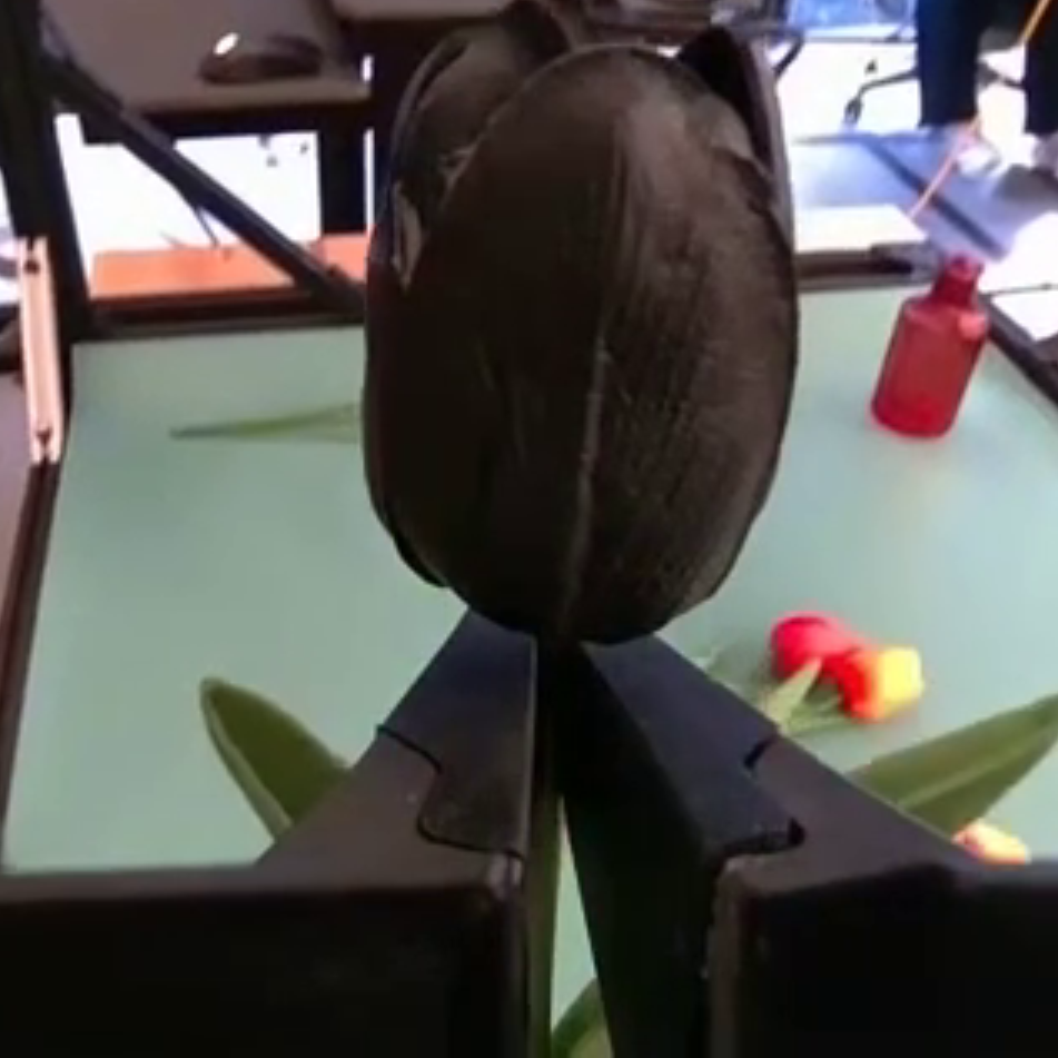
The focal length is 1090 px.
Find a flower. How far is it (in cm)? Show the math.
Pixel: (879, 675)
Opposite edges: (832, 685), (922, 685)
Size in pixels = 922 - 832 = 90 px
Actual size: about 4.6 cm
Distance = focal length * actual size / size in pixels = 1090 * 4.6 / 90 = 55.7 cm
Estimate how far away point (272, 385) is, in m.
0.79
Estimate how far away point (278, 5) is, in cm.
122.9
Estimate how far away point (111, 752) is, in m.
0.54
